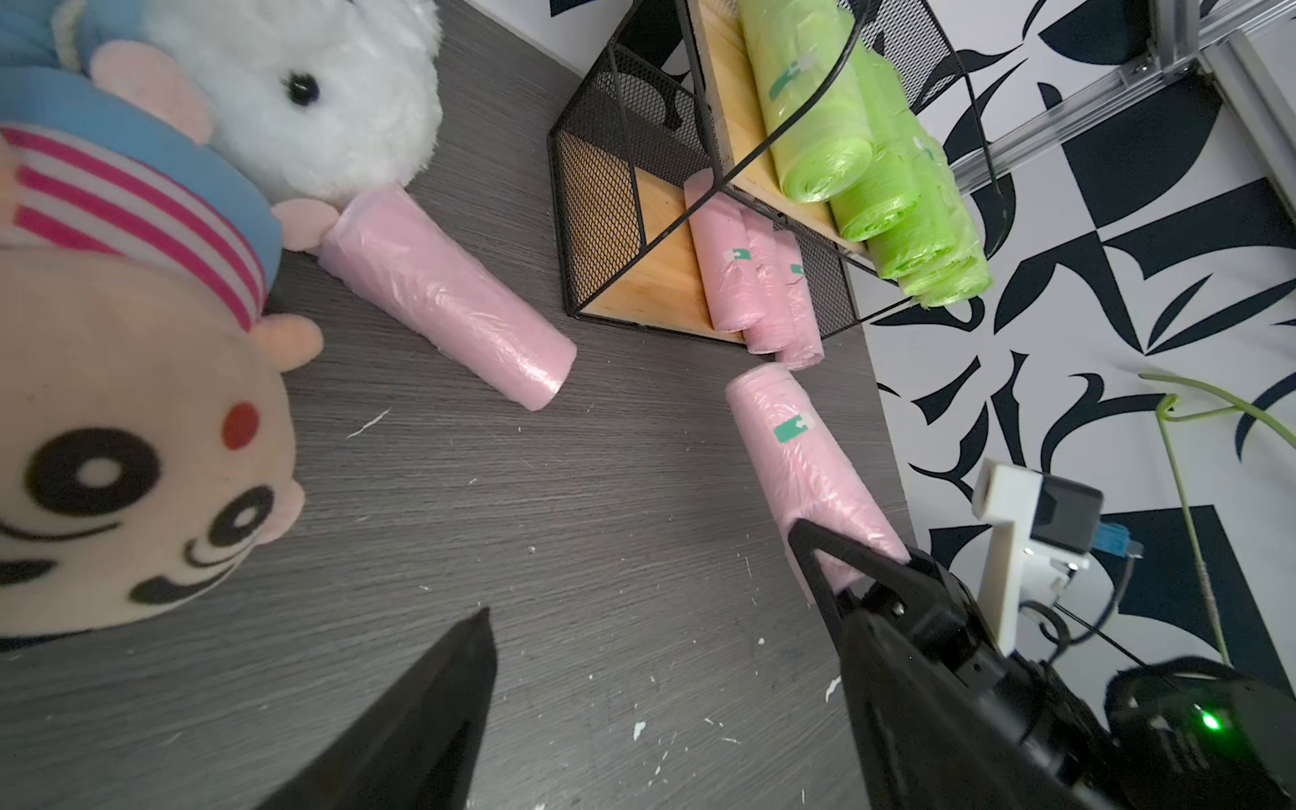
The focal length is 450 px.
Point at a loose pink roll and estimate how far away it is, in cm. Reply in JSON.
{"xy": [449, 293], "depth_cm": 24.3}
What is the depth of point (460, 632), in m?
0.091
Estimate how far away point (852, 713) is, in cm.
9.4
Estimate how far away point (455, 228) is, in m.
0.304
